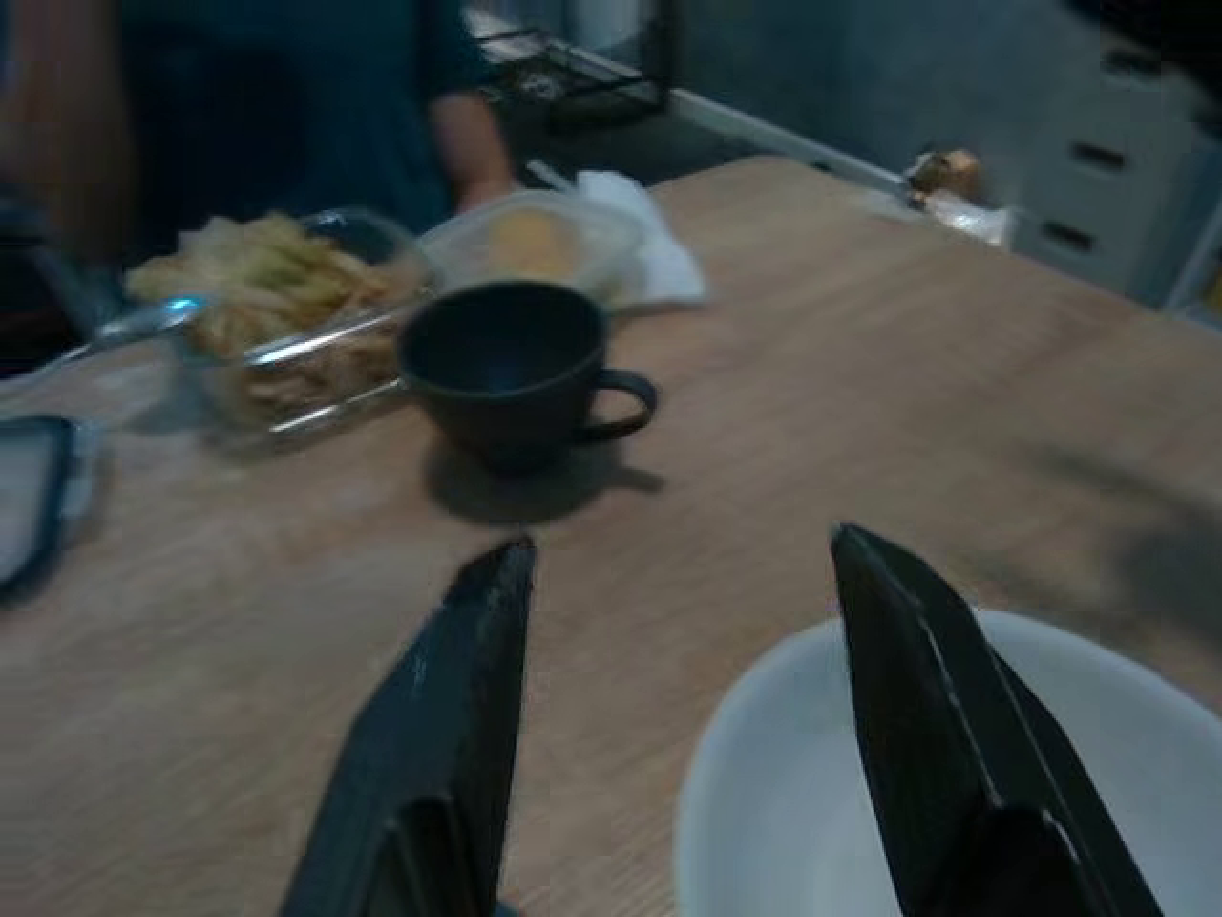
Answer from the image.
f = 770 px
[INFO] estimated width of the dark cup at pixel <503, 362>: 9.2 cm
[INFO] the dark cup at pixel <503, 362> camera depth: 39.6 cm
